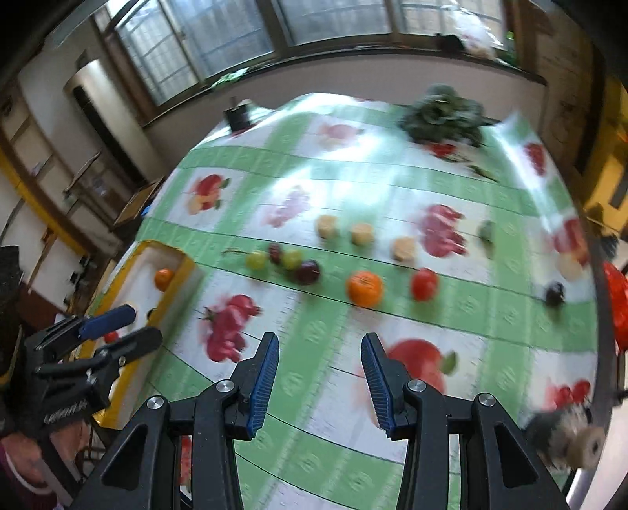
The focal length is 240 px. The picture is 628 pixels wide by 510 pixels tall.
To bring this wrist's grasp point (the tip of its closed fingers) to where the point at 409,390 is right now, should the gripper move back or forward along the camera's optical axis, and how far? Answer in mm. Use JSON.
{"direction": "back", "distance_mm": 57}

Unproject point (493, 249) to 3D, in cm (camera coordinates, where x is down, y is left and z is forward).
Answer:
(-3.5, -21.7, 23.6)

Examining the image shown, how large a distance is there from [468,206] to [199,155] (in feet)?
1.76

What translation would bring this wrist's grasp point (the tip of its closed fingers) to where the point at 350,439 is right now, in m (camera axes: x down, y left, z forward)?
(0.108, -0.030, 0.051)

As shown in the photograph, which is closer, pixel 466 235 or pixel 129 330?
pixel 466 235

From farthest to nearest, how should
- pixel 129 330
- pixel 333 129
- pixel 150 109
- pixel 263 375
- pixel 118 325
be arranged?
pixel 150 109
pixel 333 129
pixel 129 330
pixel 118 325
pixel 263 375

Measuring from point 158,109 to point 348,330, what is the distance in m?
2.32

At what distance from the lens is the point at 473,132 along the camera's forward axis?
1.062 feet

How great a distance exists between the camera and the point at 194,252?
365mm

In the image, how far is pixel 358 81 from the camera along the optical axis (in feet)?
3.03

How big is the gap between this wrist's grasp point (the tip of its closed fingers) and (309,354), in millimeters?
112

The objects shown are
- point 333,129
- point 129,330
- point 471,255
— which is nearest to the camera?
point 471,255

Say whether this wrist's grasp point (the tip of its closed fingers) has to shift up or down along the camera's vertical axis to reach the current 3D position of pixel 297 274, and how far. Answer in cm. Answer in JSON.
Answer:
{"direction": "up", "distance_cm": 4.1}

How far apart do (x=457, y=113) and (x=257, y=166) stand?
39.2 centimetres

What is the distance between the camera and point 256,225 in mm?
352

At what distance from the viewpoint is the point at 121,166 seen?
127.3cm

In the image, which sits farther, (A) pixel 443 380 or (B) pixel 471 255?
(B) pixel 471 255

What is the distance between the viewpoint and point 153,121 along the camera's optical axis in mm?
1296

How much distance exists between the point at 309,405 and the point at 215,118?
1742 mm

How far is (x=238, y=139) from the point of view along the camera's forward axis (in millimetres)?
433

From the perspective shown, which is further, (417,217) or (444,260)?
(417,217)

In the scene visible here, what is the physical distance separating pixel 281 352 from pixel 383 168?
0.31 metres

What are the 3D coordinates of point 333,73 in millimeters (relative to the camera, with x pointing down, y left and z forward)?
(-1064, -91, 923)

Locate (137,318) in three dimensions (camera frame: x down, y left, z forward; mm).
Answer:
(67, 297, 319)

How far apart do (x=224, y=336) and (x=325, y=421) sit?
0.495 ft

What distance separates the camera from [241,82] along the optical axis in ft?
3.40

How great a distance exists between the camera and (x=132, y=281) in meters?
0.37
